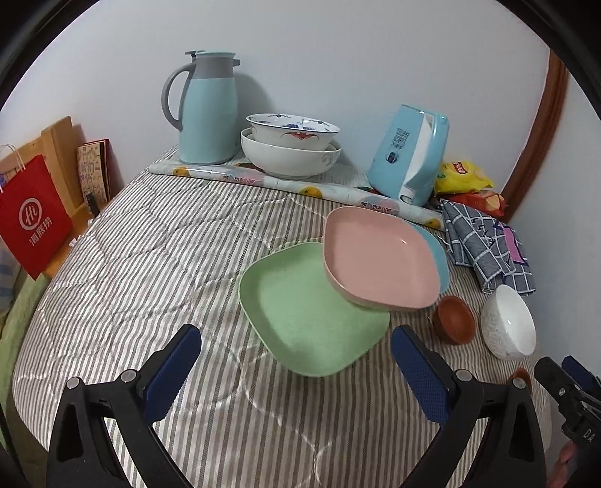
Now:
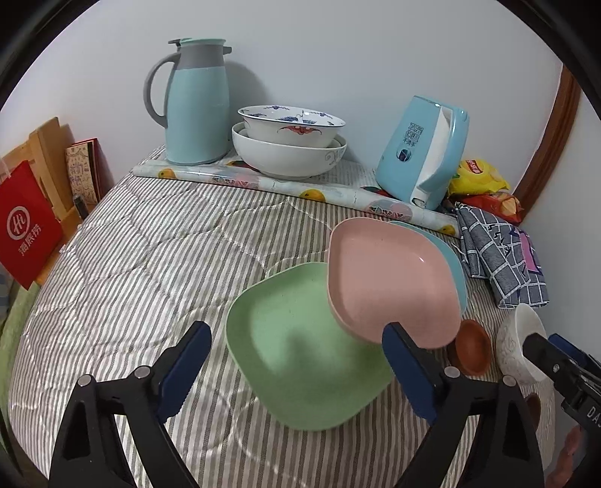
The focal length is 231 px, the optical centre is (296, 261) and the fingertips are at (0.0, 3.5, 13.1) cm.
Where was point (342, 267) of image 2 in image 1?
[336, 247]
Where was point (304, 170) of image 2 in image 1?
[304, 171]
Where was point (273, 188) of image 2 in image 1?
[276, 186]
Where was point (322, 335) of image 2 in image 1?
[322, 300]
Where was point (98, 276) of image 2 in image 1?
[119, 256]
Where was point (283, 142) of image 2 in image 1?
[286, 145]
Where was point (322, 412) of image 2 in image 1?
[322, 361]
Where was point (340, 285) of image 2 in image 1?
[334, 259]
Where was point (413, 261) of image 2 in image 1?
[397, 244]
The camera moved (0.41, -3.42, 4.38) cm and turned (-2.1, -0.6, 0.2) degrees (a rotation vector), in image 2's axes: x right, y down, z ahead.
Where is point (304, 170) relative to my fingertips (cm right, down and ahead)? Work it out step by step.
Match in image 1: (304, 171)
Lens distortion: too large to triangulate
Depth ≈ 32.0 cm
Right of the camera ≈ 1.2 cm
Down from the camera ≈ -13.2 cm
Offset = (right, down, depth) - fingertips = (1.2, -13.2, 32.0) - (0.0, 3.5, 13.1) = (1.2, -16.7, 18.9) cm
Is that point where the fingertips would close? no
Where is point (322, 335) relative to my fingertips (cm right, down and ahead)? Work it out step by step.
Match in image 1: (322, 300)
Lens distortion: small
Without the rotation = (322, 300) rotated by (2.1, 0.6, -0.2) degrees = (324, 291)
Shift in y = 291 - 335 = -44 px
Pixels from centre = 291 - 261 = 30 px
Depth = (focal length · move down - pixels from centre · move ahead) / shift = (231 · (-3.42) - 30 · 4.38) / (-44) = (-790.02 - 131.4) / (-44) = -921.42 / (-44) = 20.9 cm
Right of the camera ≈ 2.4 cm
Down from the camera ≈ 7.0 cm
Offset = (right, down, depth) - fingertips = (2.4, 7.0, 20.9) - (0.0, 3.5, 13.1) = (2.4, 3.5, 7.8) cm
Is that point where the fingertips would close? no
